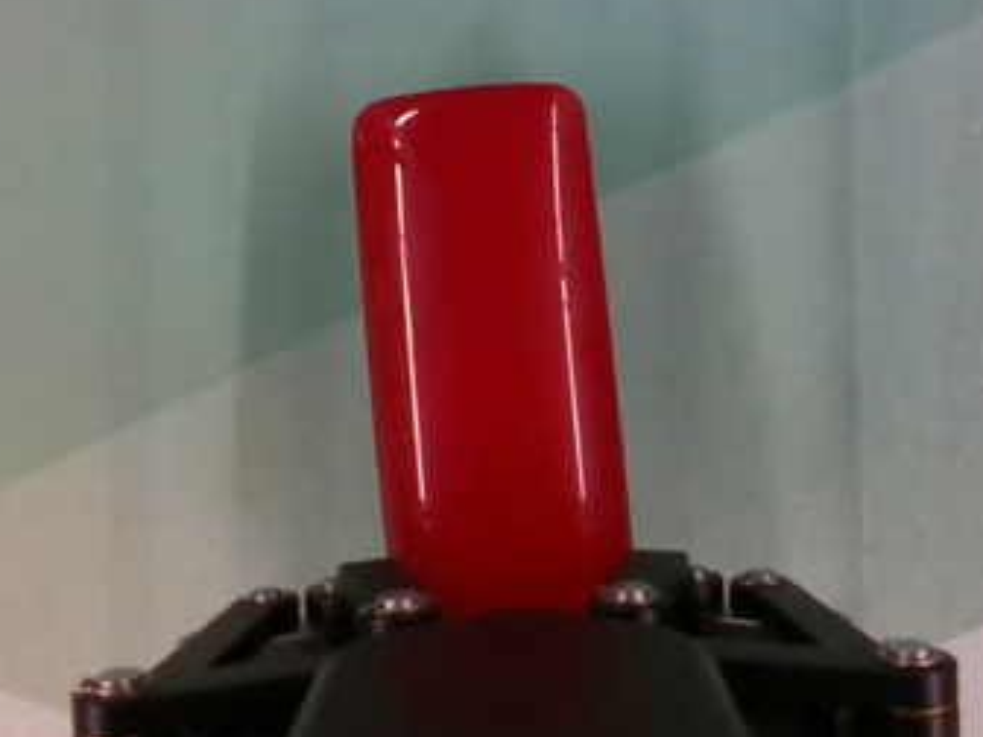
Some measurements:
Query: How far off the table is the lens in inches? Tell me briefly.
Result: The lens's height over the table is 11.3 inches.
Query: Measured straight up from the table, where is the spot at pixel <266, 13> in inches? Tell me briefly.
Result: Measured up from the table, the spot at pixel <266, 13> is at 0.0 inches.
